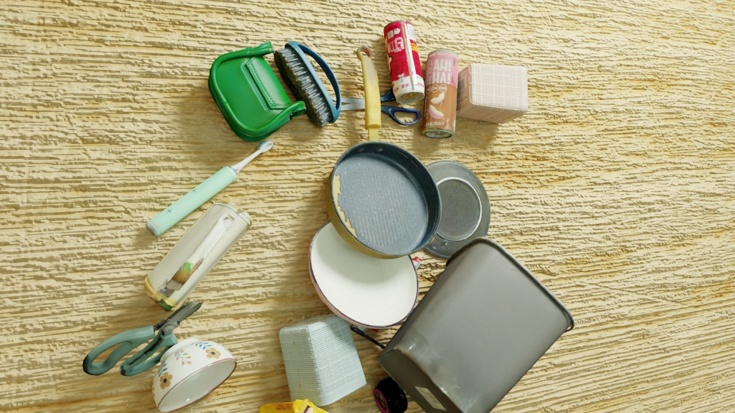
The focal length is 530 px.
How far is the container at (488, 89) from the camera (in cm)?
95.2
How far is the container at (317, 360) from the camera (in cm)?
78.2
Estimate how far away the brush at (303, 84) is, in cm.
84.3
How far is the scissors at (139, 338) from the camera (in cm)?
67.0
